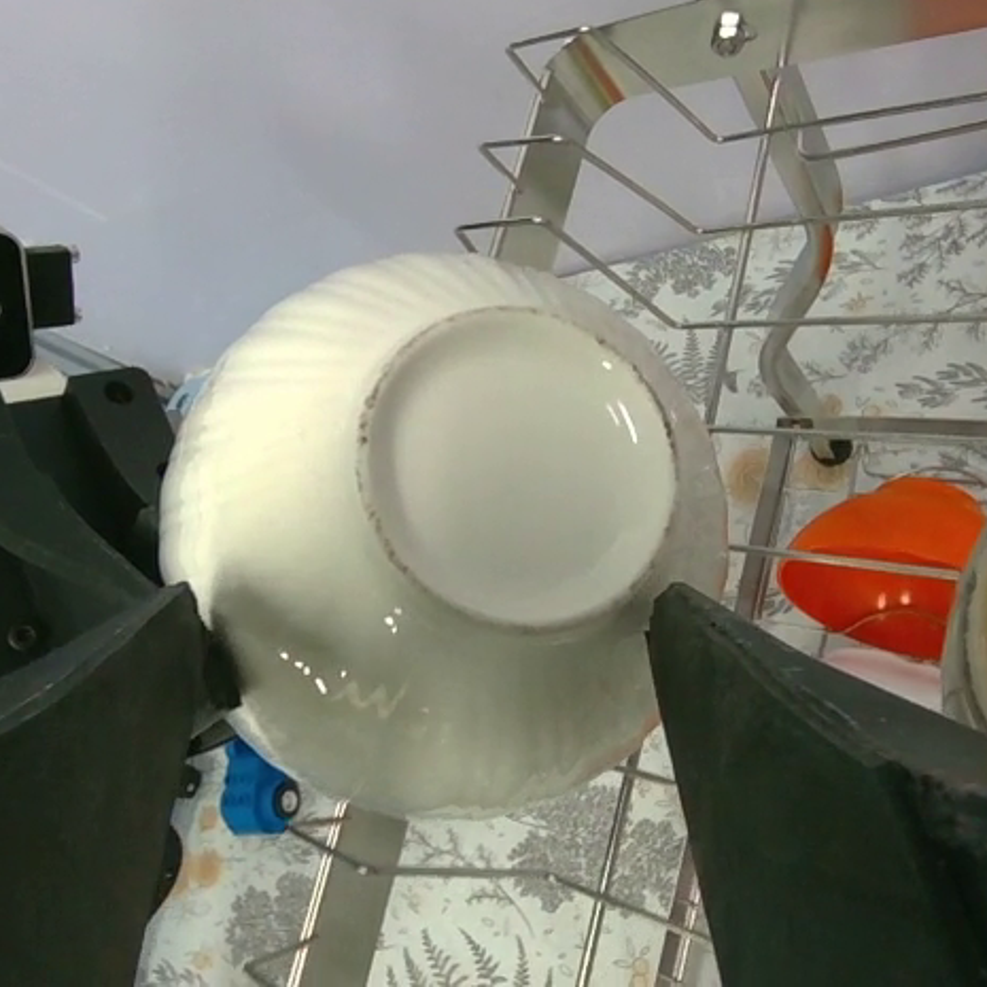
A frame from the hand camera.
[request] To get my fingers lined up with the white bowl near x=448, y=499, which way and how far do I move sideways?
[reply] Just about 0.004 m to the right.
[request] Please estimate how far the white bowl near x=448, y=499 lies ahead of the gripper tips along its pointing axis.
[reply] About 0.011 m.
